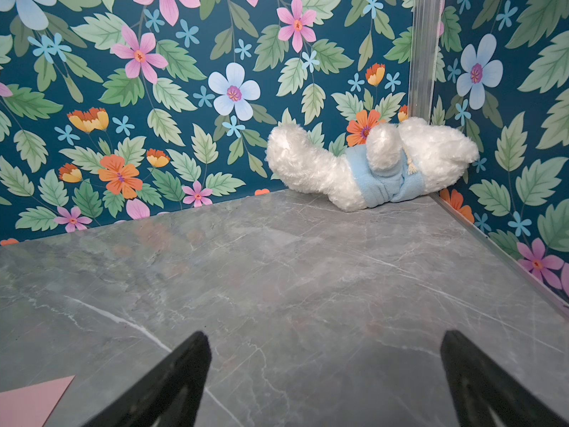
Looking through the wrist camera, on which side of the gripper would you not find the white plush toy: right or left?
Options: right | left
left
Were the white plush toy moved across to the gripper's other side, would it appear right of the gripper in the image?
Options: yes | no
no
